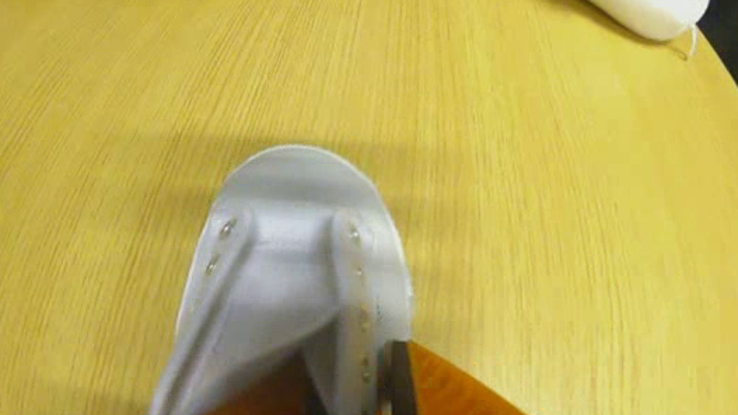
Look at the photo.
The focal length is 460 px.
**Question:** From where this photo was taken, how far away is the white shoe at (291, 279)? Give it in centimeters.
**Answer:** Somewhere near 17.0 cm.

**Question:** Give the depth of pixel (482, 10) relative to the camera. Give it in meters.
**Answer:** Its depth is about 0.337 m.

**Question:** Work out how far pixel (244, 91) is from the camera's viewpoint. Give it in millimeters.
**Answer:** Looks like 263 mm.

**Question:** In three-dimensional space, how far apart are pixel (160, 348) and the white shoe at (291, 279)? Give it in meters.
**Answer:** Roughly 0.076 m.

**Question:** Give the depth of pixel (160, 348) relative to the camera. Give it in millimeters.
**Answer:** Depth: 180 mm.

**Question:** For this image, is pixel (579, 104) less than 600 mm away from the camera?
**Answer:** Yep.

